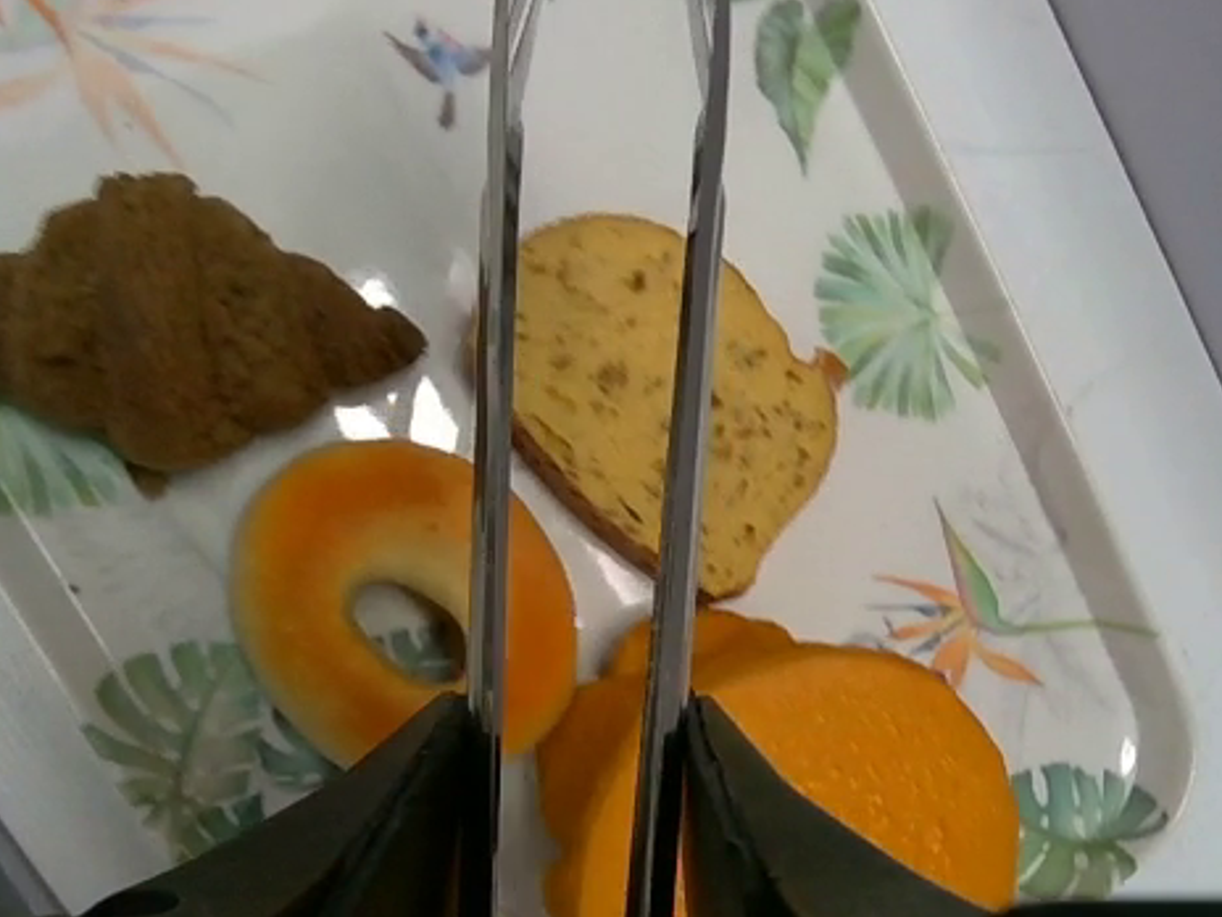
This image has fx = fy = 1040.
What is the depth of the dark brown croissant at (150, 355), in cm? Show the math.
Real span ≈ 6.6 cm
Opposite edges: (111, 448), (219, 199)
Span in the image = sqrt((219 - 111)^2 + (448 - 199)^2) = 271 px
Distance from the camera = focal length * real span / span in the image = 1040 * 6.6 / 271 = 25.3 cm
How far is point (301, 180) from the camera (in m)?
0.291
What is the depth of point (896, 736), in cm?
24.4
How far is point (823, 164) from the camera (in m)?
0.335
